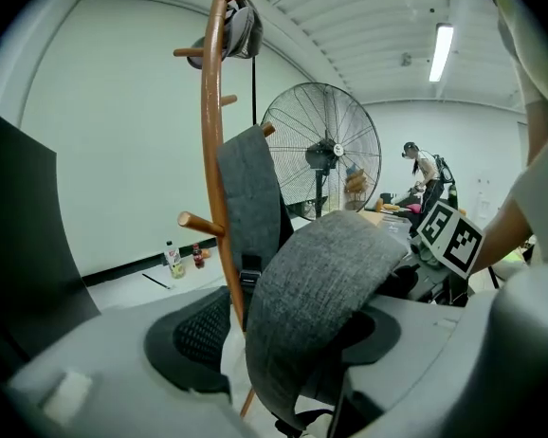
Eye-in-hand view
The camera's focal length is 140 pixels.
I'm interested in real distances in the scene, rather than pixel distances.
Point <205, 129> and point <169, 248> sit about 76.2 cm from each other.
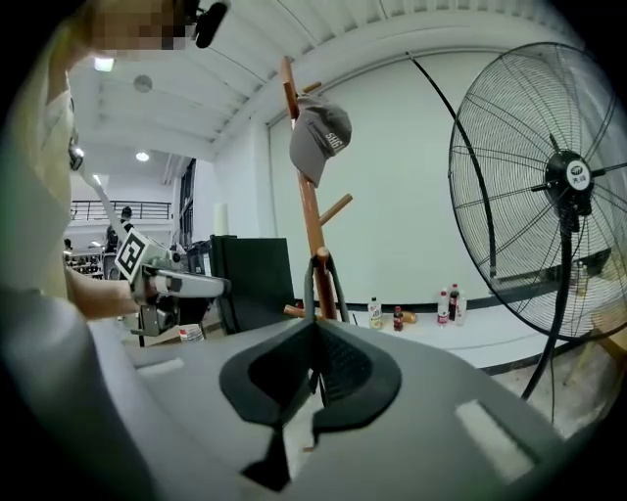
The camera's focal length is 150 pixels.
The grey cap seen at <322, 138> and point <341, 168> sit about 94.6 cm from each other.
